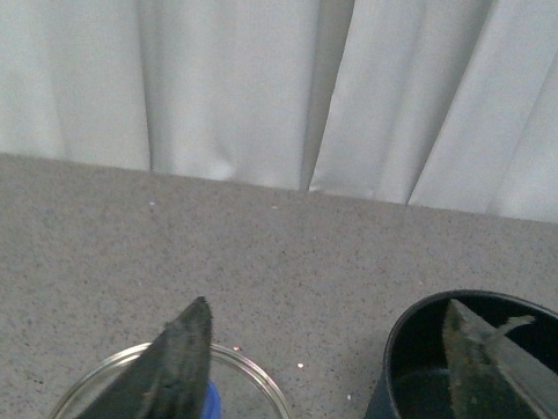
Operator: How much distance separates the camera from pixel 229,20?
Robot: ~46.7 cm.
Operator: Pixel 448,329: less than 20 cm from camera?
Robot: Yes.
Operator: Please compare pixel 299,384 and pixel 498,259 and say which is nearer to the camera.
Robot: Pixel 299,384.
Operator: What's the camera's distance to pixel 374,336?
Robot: ~39.9 cm.
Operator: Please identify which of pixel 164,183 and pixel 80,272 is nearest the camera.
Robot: Pixel 80,272.
